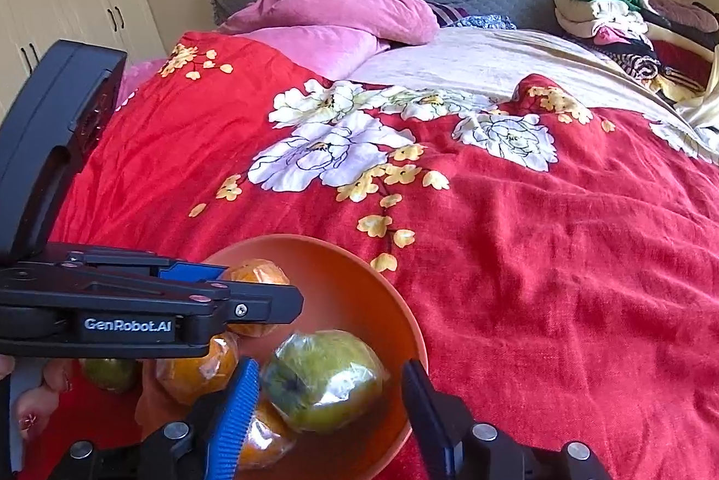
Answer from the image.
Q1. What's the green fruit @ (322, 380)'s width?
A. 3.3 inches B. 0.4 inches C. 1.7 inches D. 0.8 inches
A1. C

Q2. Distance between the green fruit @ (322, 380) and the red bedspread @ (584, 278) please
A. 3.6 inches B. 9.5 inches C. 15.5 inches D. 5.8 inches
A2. D

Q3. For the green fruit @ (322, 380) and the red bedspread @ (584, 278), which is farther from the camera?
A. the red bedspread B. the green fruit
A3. A

